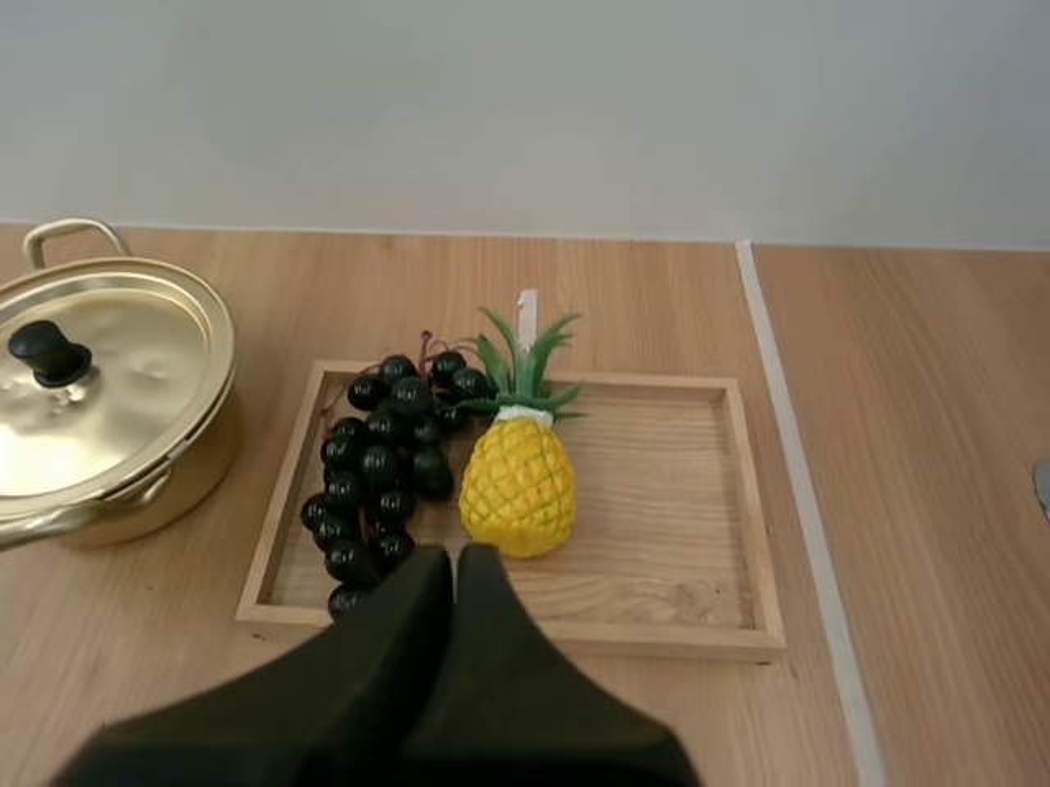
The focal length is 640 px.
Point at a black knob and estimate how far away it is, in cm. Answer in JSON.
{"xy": [59, 361], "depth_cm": 31.0}
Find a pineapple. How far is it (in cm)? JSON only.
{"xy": [519, 479], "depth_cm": 29.7}
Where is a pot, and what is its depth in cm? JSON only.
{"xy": [118, 409], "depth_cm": 31.4}
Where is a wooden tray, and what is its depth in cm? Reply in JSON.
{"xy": [661, 573], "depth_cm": 33.1}
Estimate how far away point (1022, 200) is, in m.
0.453
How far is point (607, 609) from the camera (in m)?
0.320
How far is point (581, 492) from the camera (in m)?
0.359
